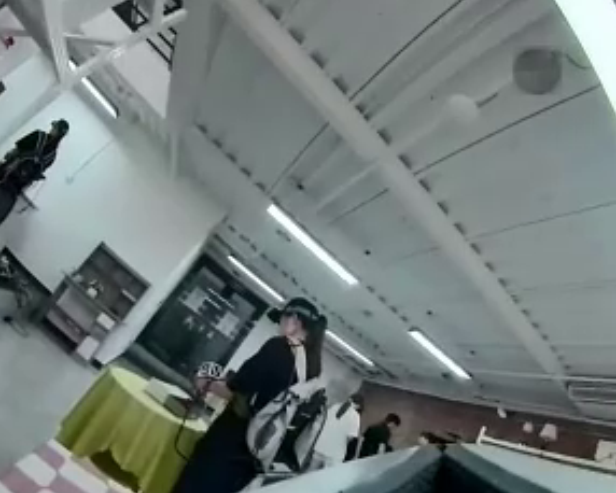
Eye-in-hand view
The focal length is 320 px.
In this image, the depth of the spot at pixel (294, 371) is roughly 1.4 m.
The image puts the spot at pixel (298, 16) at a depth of 2.1 m.
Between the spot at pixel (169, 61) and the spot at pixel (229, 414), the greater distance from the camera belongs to the spot at pixel (169, 61).
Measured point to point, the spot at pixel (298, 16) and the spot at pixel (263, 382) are 2.3 m apart.
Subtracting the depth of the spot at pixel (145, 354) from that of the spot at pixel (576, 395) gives -2.4 m.
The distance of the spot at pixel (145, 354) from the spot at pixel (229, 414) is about 4.4 m.
